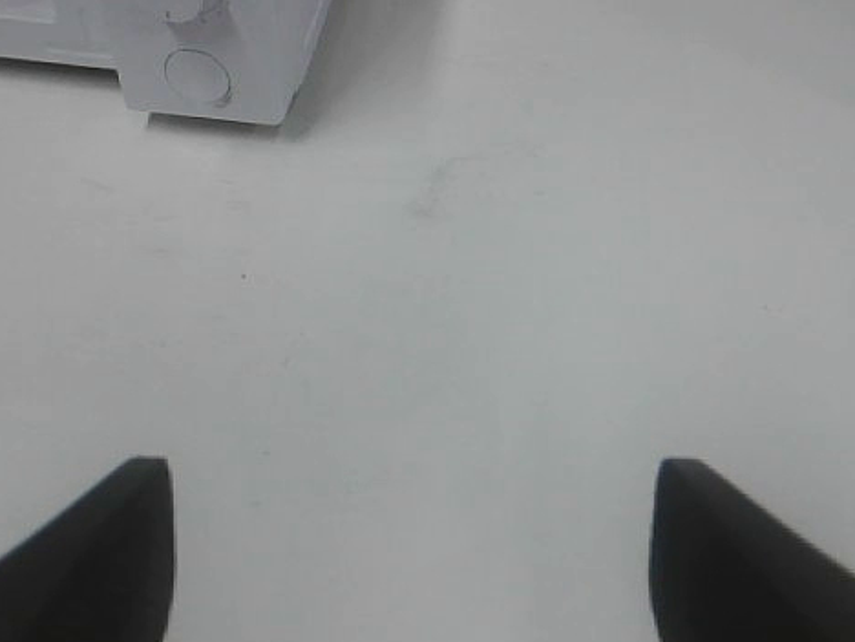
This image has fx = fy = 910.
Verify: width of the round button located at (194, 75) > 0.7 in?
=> yes
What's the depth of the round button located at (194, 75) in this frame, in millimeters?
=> Depth: 503 mm.
